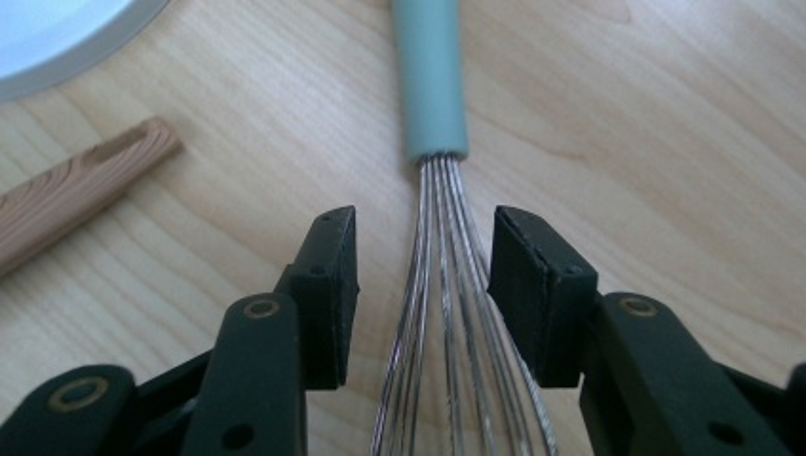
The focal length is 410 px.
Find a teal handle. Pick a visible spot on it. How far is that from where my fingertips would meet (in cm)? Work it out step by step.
Where the fingertips would meet: at (434, 251), depth: about 11.2 cm
Teal handle: at (430, 76), depth: about 14.0 cm
Forward = object depth - fingertip depth = 14.0 - 11.2 = 2.8 cm
Right of the fingertips: about 0.1 cm
Down from the fingertips: about -5.8 cm
Straight-line distance = sqrt(forward^2 + right^2 + down^2) = sqrt(2.8^2 + 0.1^2 + (-5.8)^2) = 6.4 cm
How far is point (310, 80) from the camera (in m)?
0.161
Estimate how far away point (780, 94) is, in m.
0.176
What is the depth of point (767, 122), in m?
0.174
